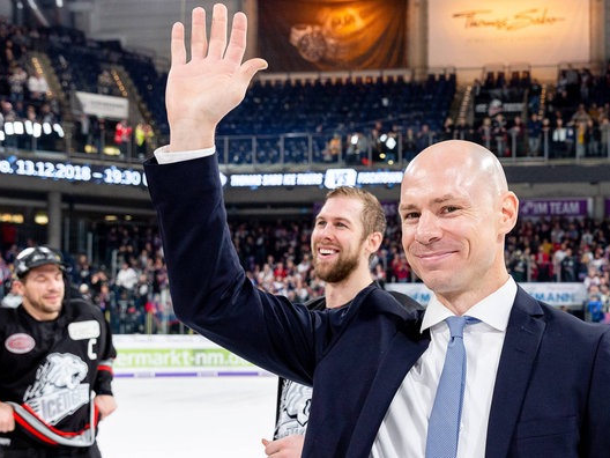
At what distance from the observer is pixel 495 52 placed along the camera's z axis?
95.1 ft

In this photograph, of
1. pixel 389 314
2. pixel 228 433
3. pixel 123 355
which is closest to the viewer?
pixel 389 314

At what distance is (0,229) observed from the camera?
2213 cm

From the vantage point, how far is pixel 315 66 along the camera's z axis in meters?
30.3

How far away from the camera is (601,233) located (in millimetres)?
21290

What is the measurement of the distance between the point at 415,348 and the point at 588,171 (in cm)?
1950

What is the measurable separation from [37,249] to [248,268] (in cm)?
1698

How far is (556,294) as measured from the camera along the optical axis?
1724cm

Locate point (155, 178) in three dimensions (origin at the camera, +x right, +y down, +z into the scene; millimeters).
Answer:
(-264, -89, 1646)

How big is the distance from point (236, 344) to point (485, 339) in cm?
47

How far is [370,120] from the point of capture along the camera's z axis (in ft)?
83.3

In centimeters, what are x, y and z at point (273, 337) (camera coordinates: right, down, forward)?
(-6, 21, 179)

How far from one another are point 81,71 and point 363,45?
908 cm

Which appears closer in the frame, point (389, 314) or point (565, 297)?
point (389, 314)

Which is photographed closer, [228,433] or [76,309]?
[76,309]

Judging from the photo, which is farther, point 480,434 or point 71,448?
point 71,448

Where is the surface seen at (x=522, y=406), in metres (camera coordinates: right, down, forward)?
(0.36, 0.29, 1.53)

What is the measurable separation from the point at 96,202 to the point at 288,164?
6.96m

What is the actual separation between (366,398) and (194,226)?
17.0 inches

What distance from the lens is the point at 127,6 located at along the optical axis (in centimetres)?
3004

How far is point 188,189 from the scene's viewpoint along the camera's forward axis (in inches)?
64.0

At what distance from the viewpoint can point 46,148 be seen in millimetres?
19431

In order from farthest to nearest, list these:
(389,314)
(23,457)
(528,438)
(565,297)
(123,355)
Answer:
(565,297), (123,355), (23,457), (389,314), (528,438)
